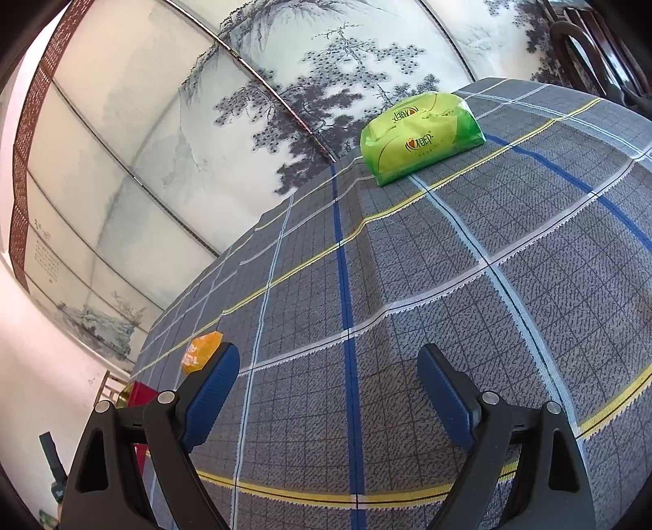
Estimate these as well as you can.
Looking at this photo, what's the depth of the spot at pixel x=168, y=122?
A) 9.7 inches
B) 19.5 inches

B) 19.5 inches

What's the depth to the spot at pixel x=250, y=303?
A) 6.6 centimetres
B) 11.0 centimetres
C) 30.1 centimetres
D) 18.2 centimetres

C) 30.1 centimetres

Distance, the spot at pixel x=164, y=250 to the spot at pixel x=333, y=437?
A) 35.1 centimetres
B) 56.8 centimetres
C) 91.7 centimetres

C) 91.7 centimetres

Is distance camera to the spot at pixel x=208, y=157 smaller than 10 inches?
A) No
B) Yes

A) No

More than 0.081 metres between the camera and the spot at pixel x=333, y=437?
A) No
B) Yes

B) Yes

